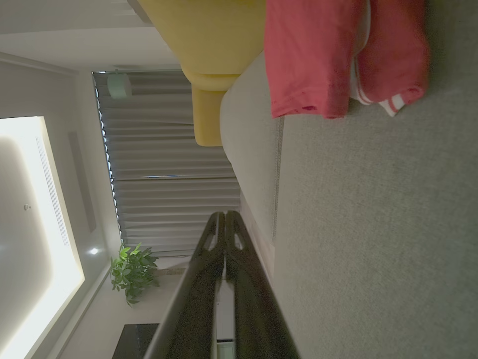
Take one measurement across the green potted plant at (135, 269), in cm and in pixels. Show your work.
Actual size: about 75.0 cm
Edge pixels: (112, 288), (153, 256)
Apparent size = sqrt((153 - 112)^2 + (288 - 256)^2) = 52 px
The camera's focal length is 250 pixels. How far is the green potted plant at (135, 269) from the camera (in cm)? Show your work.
Distance from the camera = focal length * actual size / apparent size = 250 * 75.0 / 52 = 360.6 cm
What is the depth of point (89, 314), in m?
3.209
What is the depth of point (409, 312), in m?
0.145
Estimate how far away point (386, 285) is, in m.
0.163
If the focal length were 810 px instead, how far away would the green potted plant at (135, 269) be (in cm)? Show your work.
Distance from the camera = focal length * actual size / apparent size = 810 * 75.0 / 52 = 1168.3 cm
